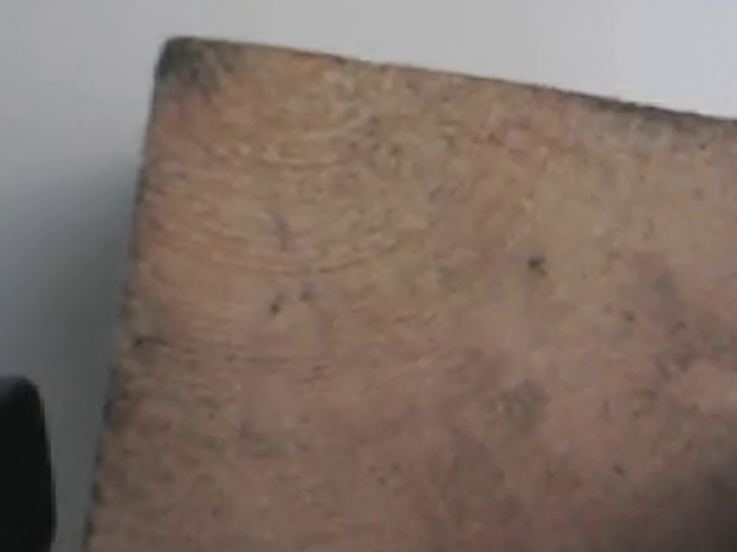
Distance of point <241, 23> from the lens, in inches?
7.8

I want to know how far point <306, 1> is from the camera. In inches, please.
7.8

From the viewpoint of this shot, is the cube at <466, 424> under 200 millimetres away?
yes

